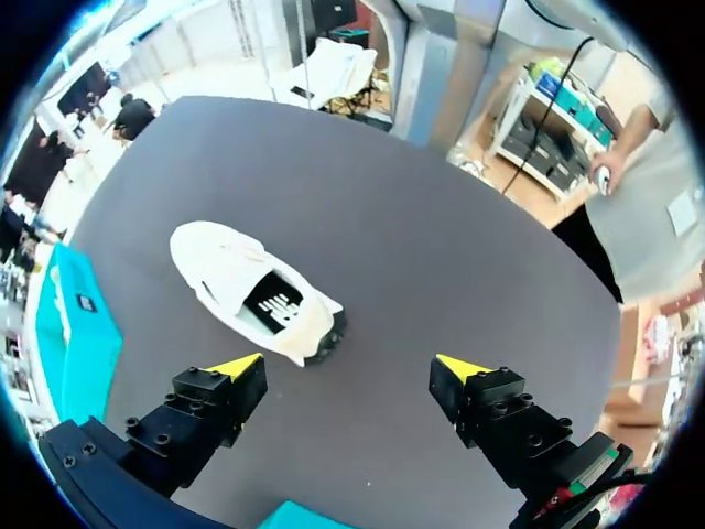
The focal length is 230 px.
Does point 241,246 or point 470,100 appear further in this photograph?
point 470,100

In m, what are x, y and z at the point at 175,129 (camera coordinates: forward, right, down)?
(0.460, -0.530, -0.427)

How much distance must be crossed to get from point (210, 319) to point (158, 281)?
149 millimetres

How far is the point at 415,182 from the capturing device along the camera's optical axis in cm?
37.3

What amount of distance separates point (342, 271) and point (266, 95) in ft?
5.109

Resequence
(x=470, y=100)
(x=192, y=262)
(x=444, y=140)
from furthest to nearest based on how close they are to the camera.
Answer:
(x=444, y=140) → (x=470, y=100) → (x=192, y=262)

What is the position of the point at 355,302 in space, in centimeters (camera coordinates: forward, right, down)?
(30.9, 0.7, 4.3)

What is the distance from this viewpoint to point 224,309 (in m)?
0.219

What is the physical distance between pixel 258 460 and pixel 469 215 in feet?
1.675

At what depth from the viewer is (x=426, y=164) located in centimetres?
38.8

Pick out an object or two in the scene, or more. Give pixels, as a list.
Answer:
- sneaker [255,292]

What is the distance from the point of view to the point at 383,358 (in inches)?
11.20

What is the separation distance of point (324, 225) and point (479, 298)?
259 millimetres

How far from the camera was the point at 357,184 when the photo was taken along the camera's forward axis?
37.0 cm

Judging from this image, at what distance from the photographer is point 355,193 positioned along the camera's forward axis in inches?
14.35

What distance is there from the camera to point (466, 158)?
3.030 feet

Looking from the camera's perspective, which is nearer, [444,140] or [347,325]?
[347,325]

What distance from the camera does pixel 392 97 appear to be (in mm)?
639
